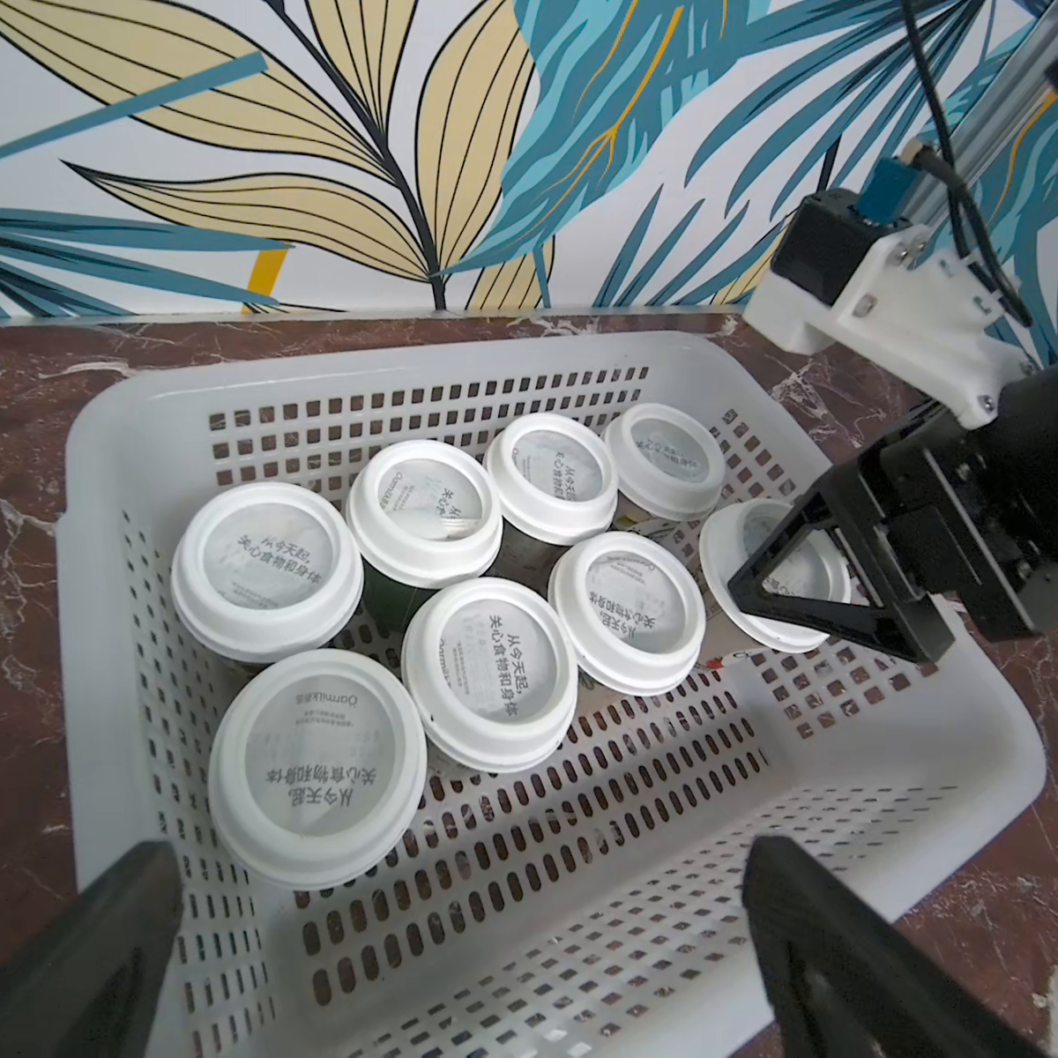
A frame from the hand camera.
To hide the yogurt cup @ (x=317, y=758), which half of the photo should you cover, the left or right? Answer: left
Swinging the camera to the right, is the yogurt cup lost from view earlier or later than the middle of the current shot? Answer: earlier
